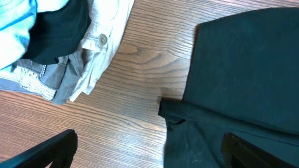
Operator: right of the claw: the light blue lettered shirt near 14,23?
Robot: no
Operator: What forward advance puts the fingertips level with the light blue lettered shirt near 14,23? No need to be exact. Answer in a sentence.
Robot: The approach depth from the fingertips to the light blue lettered shirt near 14,23 is about 6 centimeters.
